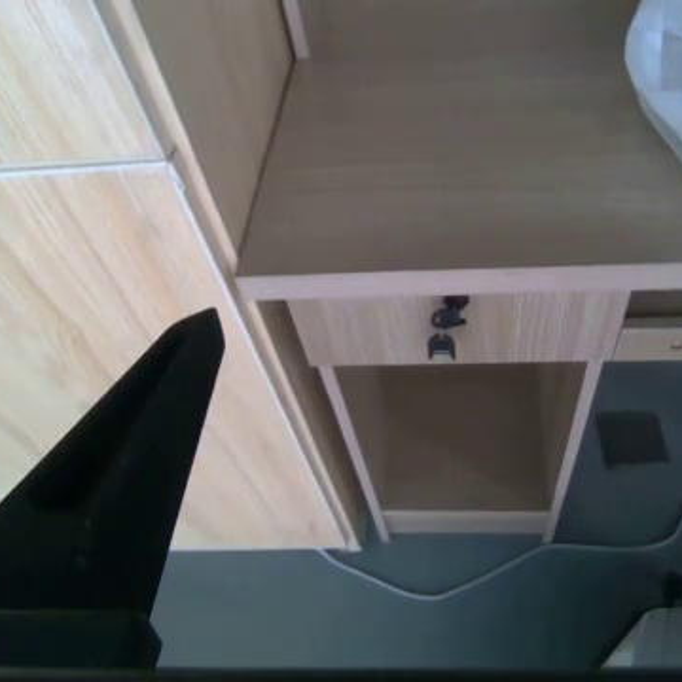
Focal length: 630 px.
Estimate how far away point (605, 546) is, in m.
1.035
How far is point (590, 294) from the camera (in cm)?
51.1
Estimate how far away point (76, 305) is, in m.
0.518
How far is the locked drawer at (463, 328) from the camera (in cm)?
55.5
